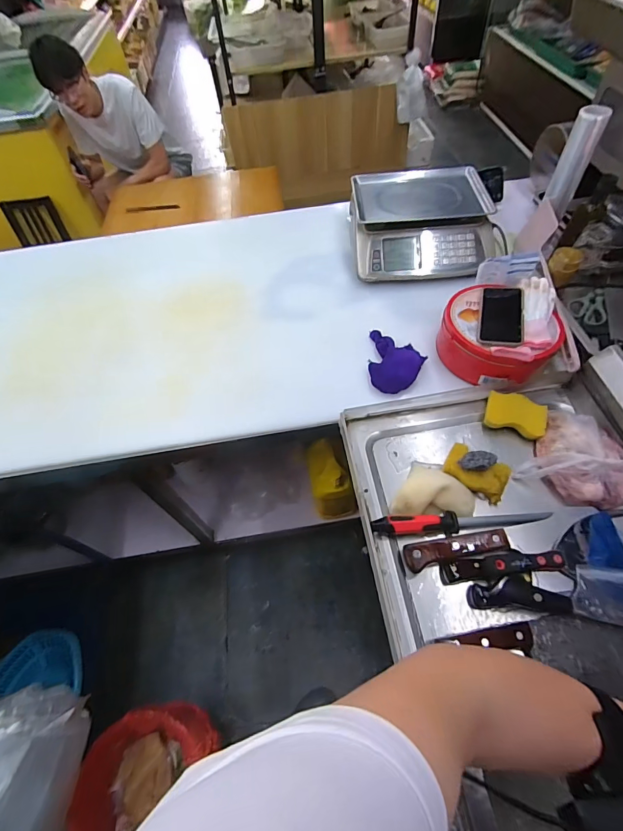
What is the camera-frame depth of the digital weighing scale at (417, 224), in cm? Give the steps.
Edge pixels: (352, 232), (502, 232)
True size across the view ≈ 40.0 cm
Size in the image = 502 - 352 = 150 px
Focal length ≈ 380 px
Distance = focal length · true size / size in the image = 380 · 40.0 / 150 = 101.3 cm
